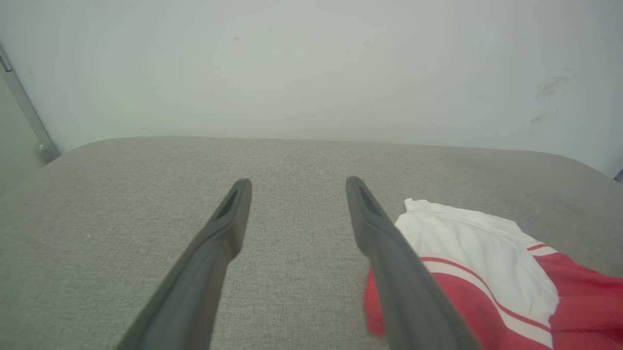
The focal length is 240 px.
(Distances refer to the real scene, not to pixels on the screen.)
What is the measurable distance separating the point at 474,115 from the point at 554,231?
45.5cm

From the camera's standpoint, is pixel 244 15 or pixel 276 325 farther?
pixel 244 15

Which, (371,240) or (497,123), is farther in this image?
(497,123)

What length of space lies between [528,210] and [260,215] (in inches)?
14.54

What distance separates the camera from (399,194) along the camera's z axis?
330 millimetres

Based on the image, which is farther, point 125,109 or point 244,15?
point 125,109

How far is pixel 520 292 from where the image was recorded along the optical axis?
0.185 meters

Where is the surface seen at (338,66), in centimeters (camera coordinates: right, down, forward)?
(7.0, -24.4, 56.8)

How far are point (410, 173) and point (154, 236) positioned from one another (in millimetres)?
358

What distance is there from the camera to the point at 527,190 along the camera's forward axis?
0.365 m

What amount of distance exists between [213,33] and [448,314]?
61.9 cm

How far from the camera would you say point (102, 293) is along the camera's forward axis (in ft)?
0.651

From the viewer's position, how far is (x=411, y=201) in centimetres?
31.4

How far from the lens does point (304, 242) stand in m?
0.253

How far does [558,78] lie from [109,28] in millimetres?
1123

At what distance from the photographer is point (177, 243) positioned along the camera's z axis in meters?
0.244

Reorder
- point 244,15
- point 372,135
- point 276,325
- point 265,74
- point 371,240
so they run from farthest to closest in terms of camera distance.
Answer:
1. point 372,135
2. point 265,74
3. point 244,15
4. point 276,325
5. point 371,240

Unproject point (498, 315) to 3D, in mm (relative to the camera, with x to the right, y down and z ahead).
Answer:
(140, 110, 167)

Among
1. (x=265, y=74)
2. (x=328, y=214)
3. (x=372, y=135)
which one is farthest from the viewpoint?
(x=372, y=135)

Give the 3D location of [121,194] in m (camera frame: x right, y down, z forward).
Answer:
(-0.243, 0.034, 0.301)

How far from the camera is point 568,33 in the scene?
548 mm

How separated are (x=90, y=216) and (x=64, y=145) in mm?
593

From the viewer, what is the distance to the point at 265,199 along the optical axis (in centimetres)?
30.4
